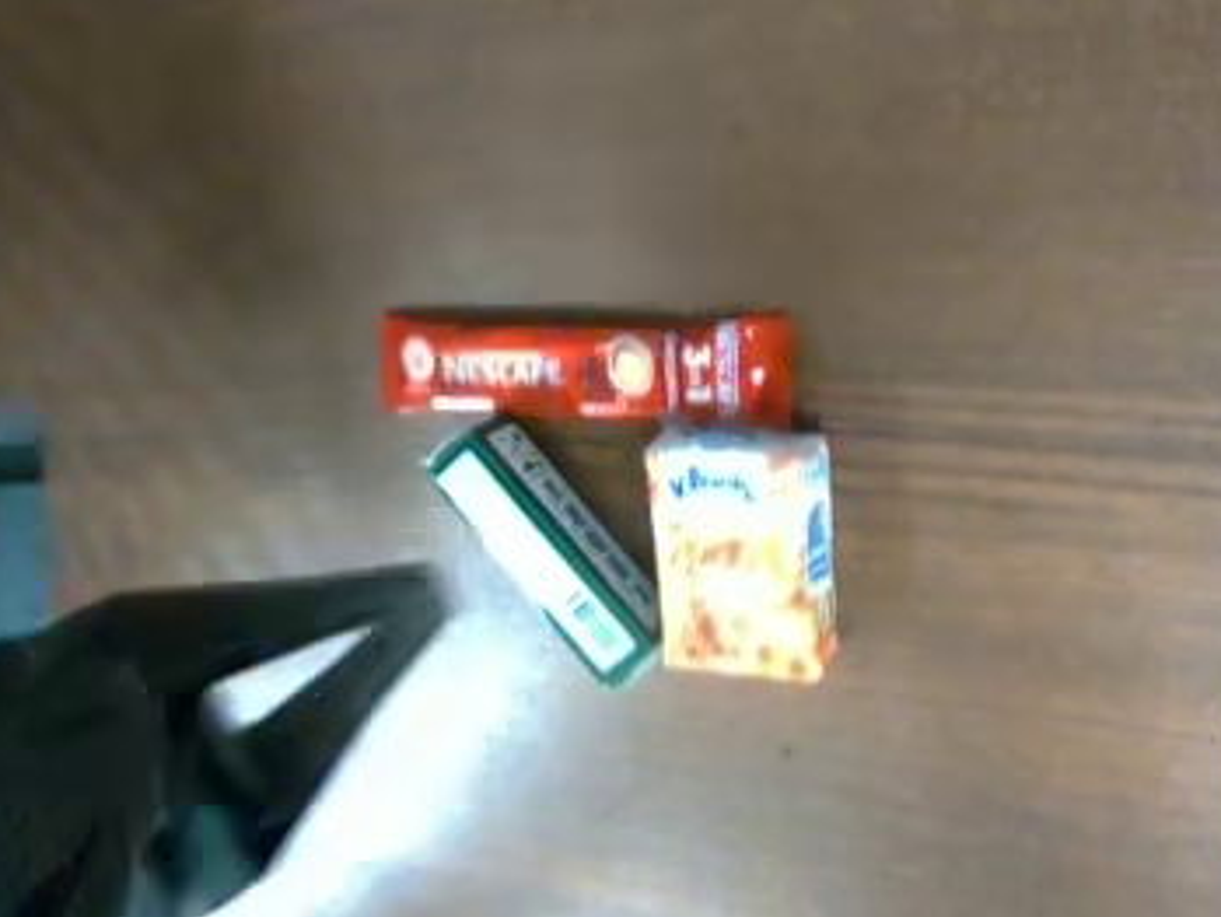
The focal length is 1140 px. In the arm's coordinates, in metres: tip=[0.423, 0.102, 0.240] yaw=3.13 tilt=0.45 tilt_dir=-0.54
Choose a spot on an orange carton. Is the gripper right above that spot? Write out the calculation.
Orange carton: pixel (743, 554)
Where the gripper would land: (1042, 271)
Gap right in the picture ≈ -0.079 m
Gap up in the picture ≈ -0.089 m
Picture right, in the arm's axes = (cos(yaw), sin(yaw)) = (cos(3.13), sin(3.13)) = (-1.000, 0.012)
Picture up, in the arm's axes = (-sin(yaw), cos(yaw)) = (-0.012, -1.000)
Move = gap right × picture right + gap up × picture up = -0.079 × (-1.000, 0.012) + (-0.089) × (-0.012, -1.000) = (0.080, 0.088) m
New position = tip + move = (0.423, 0.102) + (0.080, 0.088) = (0.503, 0.190) m
Length of the move = √(0.080² + 0.088²) = 0.119 m
Lined up (within 0.02 m)? 0.119 ≥ 0.02, so no
